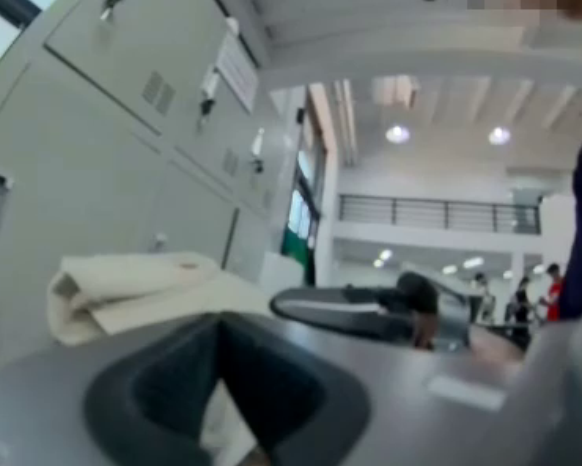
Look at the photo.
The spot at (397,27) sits 50 inches from the camera.
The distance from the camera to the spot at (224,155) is 22 inches.
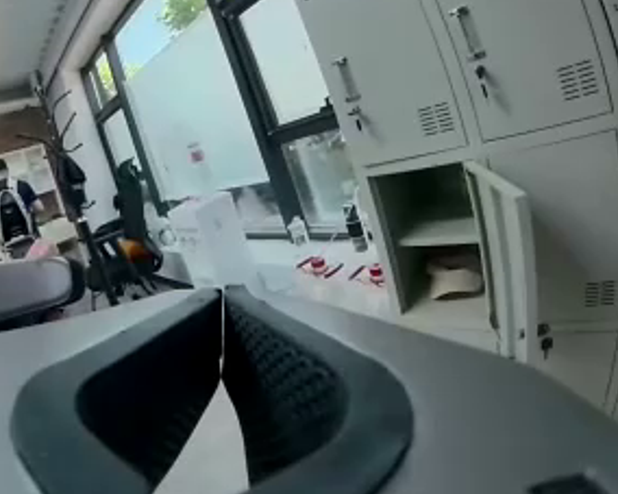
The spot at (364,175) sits 33 inches from the camera.
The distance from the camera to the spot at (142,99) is 95 inches.
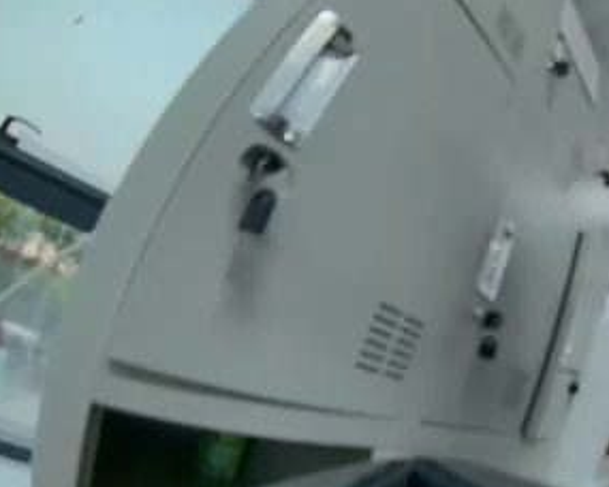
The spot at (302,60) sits 9 inches from the camera.
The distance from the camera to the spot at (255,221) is 7 inches.
